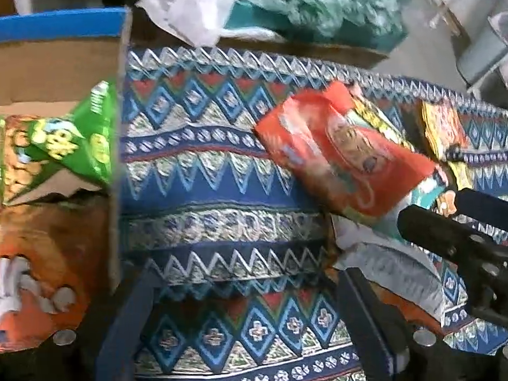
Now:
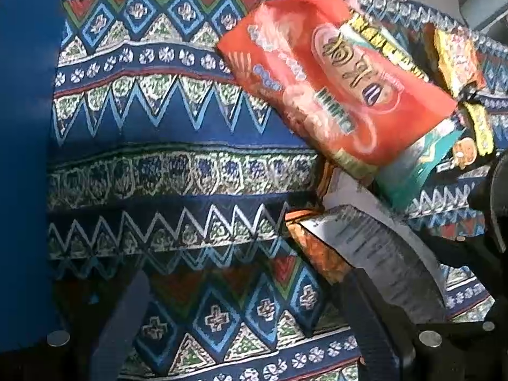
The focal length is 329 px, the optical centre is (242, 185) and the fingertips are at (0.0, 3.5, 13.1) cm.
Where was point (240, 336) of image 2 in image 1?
[275, 345]
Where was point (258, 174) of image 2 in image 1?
[286, 227]
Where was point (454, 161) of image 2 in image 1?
[438, 211]
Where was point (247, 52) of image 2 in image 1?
[278, 134]
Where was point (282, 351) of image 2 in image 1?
[305, 358]
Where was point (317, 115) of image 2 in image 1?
[330, 181]
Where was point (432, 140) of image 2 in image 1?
[418, 196]
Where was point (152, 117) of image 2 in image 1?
[211, 183]
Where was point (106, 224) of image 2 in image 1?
[177, 261]
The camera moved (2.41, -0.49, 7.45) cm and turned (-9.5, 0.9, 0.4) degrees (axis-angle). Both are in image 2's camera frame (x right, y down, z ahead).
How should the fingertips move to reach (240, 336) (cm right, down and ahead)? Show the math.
Same point in image 1: (275, 345)
Lens distortion: too large to triangulate
Estimated depth ~ 18.1 cm
Right of the camera ~ -0.1 cm
Down from the camera ~ 9.0 cm
Offset = (right, down, depth) - fingertips = (-0.1, 9.0, 18.1) - (0.0, 3.5, 13.1) = (-0.1, 5.5, 5.0) cm
Would closing now pinch that exact spot? no
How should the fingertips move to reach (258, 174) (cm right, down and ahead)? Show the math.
Same point in image 1: (286, 227)
Lens distortion: small
With the camera's turn undone = (286, 227) rotated by (9.5, -0.9, -0.4) degrees = (281, 172)
Parallax in x = 281 - 258 = 23 px
Pixels from centre = 281 - 242 = 39 px
Depth = (focal length * move right - pixels from centre * move ahead) / parallax = (329 * 2.41 - 39 * 7.45) / 23 = (792.89 - 290.55) / 23 = 502.34 / 23 = 21.8 cm
Right of the camera = (x - centre x) * depth / focal length = (258 - 242) * 21.8 / 329 = 1.1 cm
Down from the camera = (y - centre y) * depth / focal length = (174 - 185) * 21.8 / 329 = -0.7 cm
Offset = (right, down, depth) - fingertips = (1.1, -0.7, 21.8) - (0.0, 3.5, 13.1) = (1.1, -4.2, 8.7) cm
Would closing now pinch that exact spot? no
